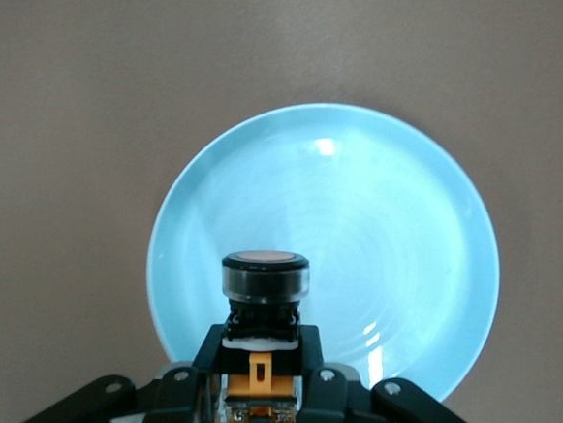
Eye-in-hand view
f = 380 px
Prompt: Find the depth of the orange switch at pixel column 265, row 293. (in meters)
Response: 0.137 meters

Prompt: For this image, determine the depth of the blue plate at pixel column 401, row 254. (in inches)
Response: 8.2 inches

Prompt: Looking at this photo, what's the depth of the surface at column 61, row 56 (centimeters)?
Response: 21.3 centimeters

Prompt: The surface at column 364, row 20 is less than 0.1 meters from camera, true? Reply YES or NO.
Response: NO

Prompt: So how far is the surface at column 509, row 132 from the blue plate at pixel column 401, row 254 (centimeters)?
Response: 8.8 centimeters

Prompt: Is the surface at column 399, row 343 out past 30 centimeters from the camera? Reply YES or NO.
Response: NO

